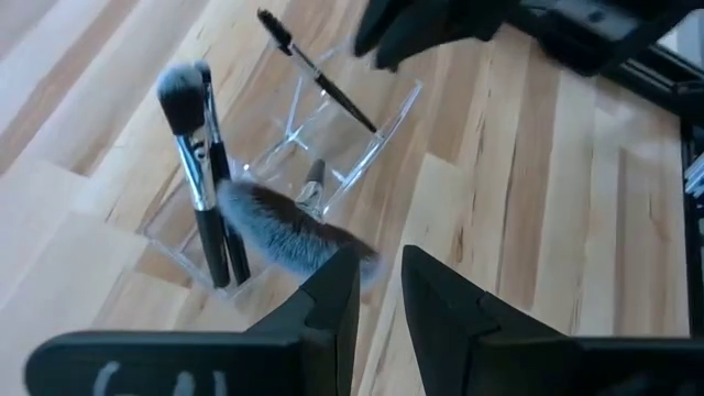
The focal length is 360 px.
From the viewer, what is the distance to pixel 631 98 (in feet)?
1.40

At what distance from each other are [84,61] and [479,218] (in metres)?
0.34

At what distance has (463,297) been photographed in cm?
7.1

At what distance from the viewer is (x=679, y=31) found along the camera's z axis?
48.5 cm

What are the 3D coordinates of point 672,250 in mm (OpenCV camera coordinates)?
(337, 52, 373)

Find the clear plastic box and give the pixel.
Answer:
(288, 165)

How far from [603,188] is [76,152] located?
46.9 centimetres

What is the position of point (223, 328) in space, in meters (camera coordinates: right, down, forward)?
(-0.086, 0.084, 0.234)

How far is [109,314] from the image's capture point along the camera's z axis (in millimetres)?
218

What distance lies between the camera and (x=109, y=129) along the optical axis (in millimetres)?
249

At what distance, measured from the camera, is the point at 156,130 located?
0.26m

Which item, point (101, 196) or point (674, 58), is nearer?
point (101, 196)

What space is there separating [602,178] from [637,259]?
8.7 cm

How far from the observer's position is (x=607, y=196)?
36.9cm

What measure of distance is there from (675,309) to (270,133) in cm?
42.5

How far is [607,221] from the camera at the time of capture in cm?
35.9

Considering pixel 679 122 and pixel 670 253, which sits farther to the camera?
pixel 679 122

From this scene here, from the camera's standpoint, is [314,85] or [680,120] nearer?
[314,85]
